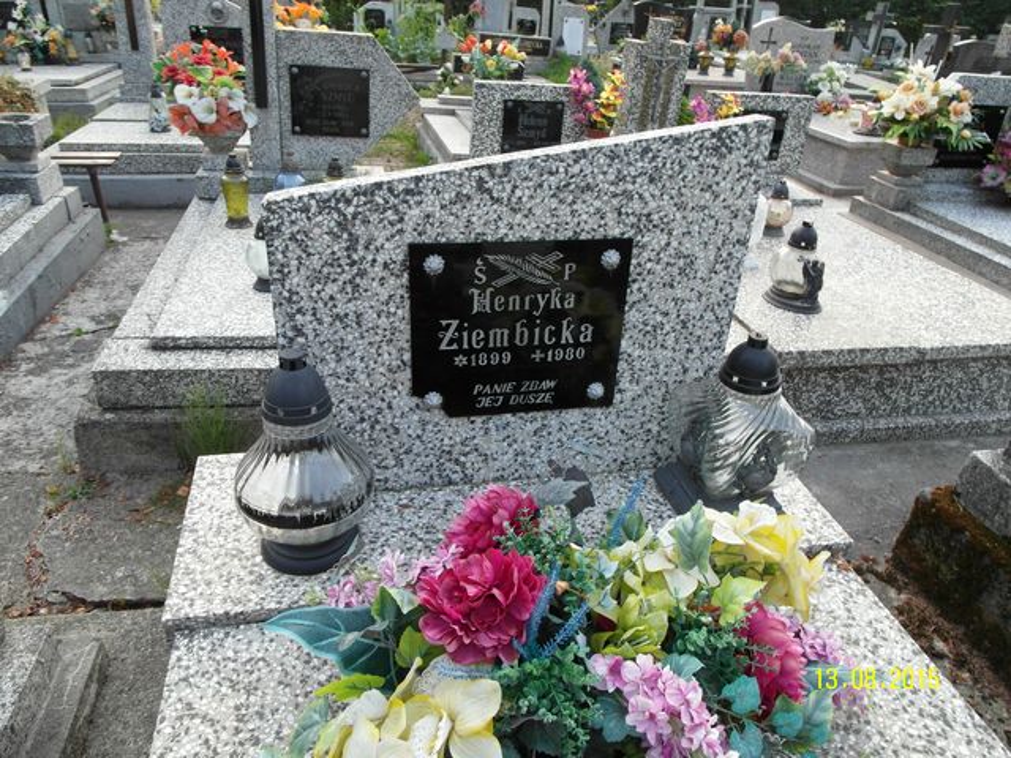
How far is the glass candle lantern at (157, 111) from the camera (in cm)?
398.8
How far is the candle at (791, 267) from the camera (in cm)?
218.9
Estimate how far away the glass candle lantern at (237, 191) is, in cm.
285.5
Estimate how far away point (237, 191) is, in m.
2.80
